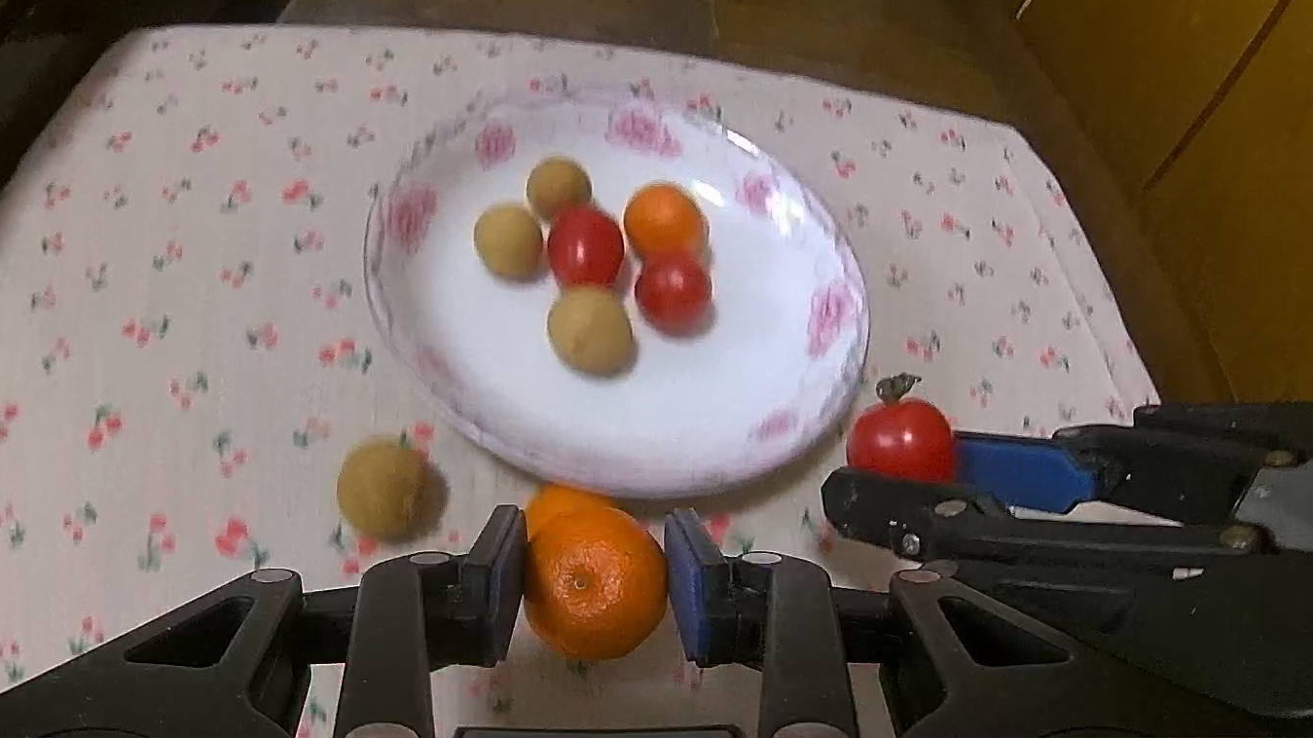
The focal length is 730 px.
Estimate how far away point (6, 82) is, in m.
0.253
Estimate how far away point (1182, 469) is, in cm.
13.3
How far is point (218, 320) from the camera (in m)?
0.251
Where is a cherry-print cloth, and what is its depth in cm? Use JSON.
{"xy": [117, 306], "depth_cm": 24.4}
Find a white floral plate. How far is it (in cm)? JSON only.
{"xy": [681, 427], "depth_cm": 25.7}
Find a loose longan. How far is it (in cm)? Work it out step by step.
Position in the image: (391, 488)
Edges: (370, 536), (392, 439)
Span in pixels = √((392 - 370)² + (536 - 439)²) = 99 px
Physical span ≈ 3.1 cm
Depth = focal length · physical span / span in pixels = 730 · 3.1 / 99 = 22.9 cm
